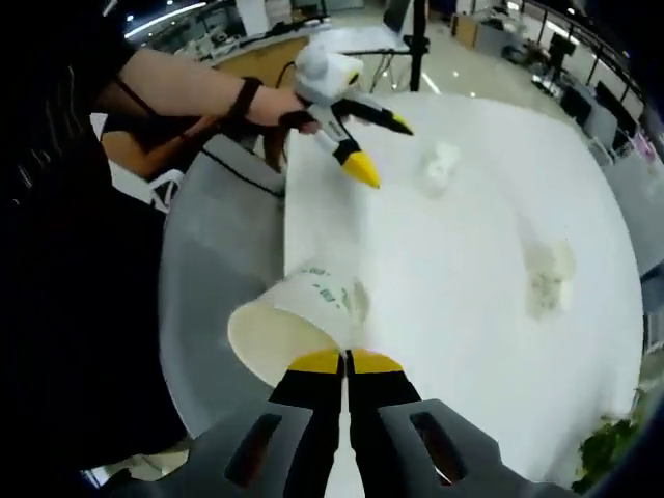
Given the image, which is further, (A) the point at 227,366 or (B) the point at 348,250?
(B) the point at 348,250

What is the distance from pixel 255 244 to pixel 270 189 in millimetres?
109

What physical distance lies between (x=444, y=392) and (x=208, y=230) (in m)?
0.40

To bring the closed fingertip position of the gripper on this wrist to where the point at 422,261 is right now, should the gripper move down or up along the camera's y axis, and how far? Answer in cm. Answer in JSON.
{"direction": "up", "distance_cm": 4.1}

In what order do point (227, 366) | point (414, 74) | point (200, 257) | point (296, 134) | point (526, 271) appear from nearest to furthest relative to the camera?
point (227, 366), point (200, 257), point (526, 271), point (296, 134), point (414, 74)

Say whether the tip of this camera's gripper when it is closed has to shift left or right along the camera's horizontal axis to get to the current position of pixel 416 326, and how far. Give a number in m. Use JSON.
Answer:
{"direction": "right", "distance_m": 0.093}

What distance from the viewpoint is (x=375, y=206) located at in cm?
35.9

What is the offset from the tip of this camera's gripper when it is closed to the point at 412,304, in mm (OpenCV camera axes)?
(89, 19, 171)

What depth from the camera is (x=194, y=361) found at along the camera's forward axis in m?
0.18

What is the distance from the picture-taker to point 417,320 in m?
0.29

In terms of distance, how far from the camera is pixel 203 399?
165 mm

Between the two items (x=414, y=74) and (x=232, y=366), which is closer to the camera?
(x=232, y=366)

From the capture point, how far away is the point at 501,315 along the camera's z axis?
0.27 metres

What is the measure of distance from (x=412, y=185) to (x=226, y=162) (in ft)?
1.04

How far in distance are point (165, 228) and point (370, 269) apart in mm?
295

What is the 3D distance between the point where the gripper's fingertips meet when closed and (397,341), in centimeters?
18.2

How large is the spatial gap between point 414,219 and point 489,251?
0.14m

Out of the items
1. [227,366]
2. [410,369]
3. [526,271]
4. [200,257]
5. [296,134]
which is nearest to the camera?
[227,366]

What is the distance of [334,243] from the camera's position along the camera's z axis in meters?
0.34

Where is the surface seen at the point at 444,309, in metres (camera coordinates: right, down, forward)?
(0.149, 0.084, 0.290)

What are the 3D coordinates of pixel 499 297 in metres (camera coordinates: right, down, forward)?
(0.252, 0.072, 0.284)

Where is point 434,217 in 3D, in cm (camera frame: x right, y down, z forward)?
(15.3, -5.9, 34.3)

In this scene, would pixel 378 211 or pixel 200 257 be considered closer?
pixel 200 257

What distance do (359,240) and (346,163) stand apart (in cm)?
13.3

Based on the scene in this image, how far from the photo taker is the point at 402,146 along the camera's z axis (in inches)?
15.96

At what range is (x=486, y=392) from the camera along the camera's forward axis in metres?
0.23

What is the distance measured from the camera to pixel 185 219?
0.761 feet
